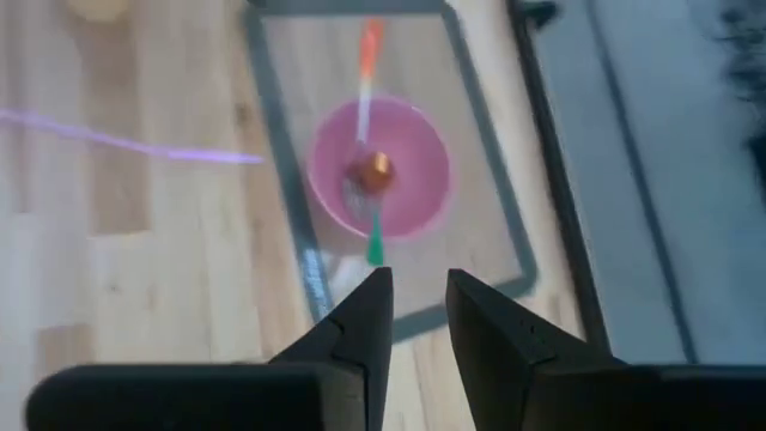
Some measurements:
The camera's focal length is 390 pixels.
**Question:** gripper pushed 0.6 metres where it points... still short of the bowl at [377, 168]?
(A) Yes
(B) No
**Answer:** B

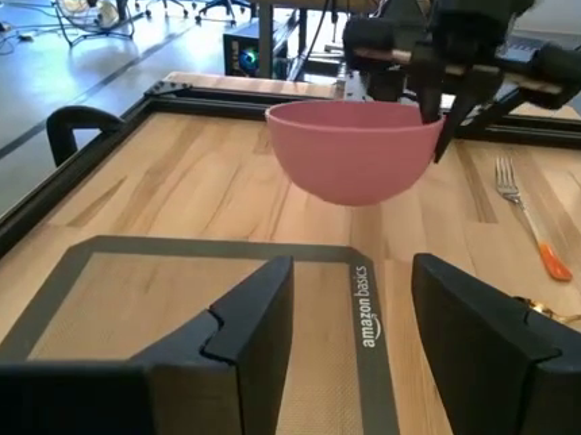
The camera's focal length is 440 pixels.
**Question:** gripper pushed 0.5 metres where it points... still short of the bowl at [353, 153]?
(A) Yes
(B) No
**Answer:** B

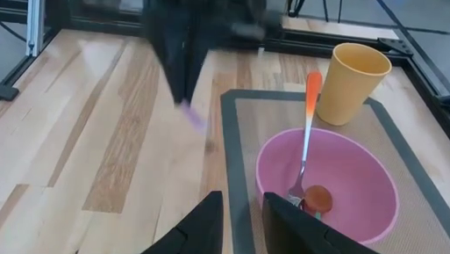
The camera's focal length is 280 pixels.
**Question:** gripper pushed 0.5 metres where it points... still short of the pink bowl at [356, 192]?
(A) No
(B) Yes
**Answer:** A

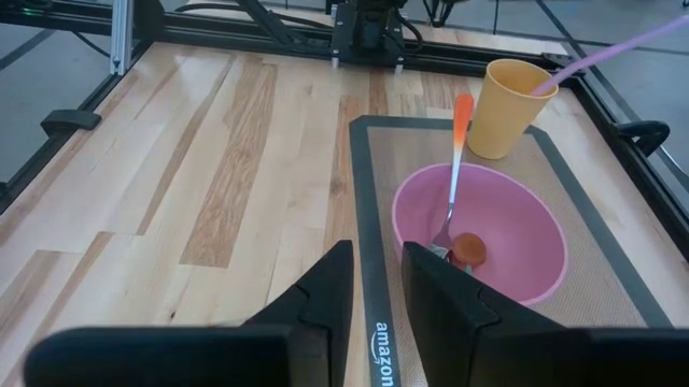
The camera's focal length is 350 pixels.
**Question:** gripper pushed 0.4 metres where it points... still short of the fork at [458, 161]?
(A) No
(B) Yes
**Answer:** A

